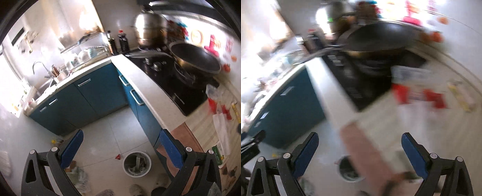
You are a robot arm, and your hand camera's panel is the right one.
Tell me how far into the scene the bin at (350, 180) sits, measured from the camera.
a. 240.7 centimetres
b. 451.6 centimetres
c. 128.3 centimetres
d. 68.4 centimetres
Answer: d.
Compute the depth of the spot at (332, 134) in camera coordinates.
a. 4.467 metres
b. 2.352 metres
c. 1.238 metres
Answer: c.
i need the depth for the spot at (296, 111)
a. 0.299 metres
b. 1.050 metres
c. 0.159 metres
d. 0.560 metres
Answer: b.
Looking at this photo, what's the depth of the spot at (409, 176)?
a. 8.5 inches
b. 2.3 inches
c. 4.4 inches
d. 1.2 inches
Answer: a.
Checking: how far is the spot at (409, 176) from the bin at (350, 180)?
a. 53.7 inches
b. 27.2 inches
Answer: b.
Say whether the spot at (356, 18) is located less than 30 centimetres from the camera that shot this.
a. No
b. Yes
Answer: a.
